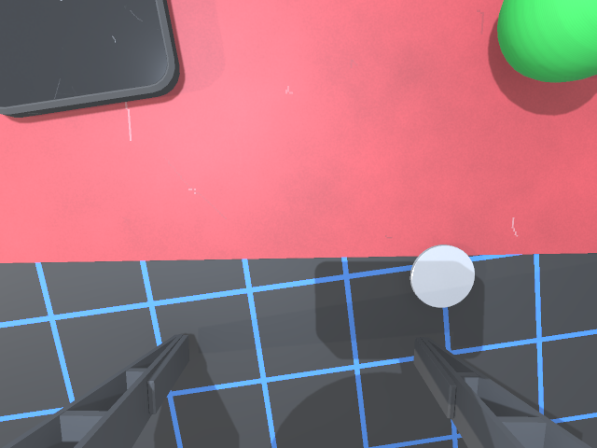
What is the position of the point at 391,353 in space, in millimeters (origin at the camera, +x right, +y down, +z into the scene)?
(39, 55, 131)

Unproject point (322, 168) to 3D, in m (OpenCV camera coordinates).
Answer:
(0.009, -0.021, 0.119)

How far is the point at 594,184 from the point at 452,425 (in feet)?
0.384

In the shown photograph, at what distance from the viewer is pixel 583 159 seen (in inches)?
4.83

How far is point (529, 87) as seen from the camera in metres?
0.118

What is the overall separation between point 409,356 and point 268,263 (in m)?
0.072

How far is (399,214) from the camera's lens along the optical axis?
12.3 cm

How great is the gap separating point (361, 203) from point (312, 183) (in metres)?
0.021

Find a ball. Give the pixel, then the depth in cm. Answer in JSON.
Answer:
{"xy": [549, 38], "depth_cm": 8.8}

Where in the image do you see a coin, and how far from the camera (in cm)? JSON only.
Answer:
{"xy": [442, 275], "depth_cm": 12.4}

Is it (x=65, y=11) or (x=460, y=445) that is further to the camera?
(x=460, y=445)

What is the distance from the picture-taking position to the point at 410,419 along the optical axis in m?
0.135

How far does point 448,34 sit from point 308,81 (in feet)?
0.180

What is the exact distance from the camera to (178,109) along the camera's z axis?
0.115 m

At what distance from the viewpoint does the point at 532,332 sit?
13.2 centimetres

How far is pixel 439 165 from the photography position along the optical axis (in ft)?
0.397

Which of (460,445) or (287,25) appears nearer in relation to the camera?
(287,25)

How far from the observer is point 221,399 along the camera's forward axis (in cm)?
13.0
